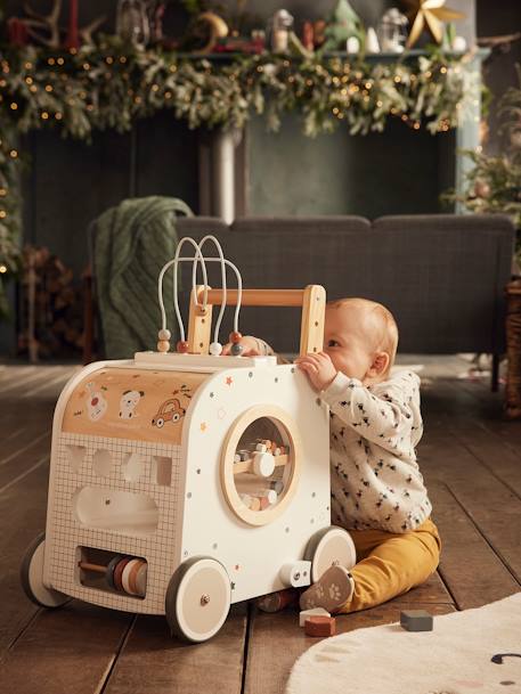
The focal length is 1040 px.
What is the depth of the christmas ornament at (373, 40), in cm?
719.1
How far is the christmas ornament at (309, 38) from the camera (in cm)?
721.5
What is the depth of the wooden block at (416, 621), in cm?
157.6
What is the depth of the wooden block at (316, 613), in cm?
163.5
